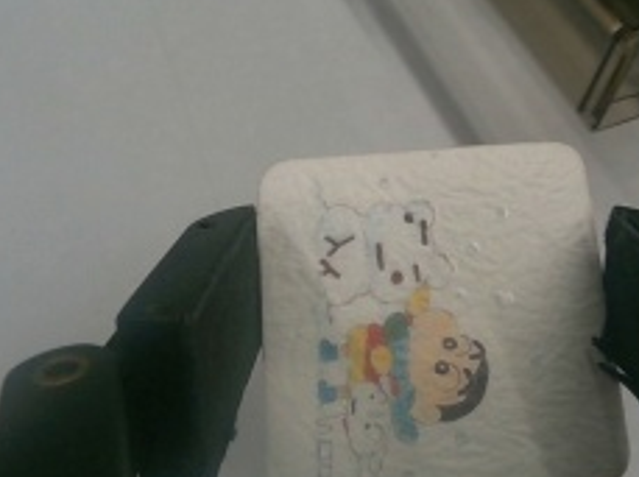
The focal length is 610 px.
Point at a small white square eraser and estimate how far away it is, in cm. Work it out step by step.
Location: (442, 394)
Edge pixels: (267, 336), (601, 311)
Span in the image = √((601 - 267)² + (336 - 311)²) = 335 px
Actual span ≈ 4.9 cm
Distance = focal length · actual span / span in the image = 610 · 4.9 / 335 = 8.9 cm
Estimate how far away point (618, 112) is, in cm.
15.7
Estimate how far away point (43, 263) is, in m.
0.176
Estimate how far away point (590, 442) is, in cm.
8.6
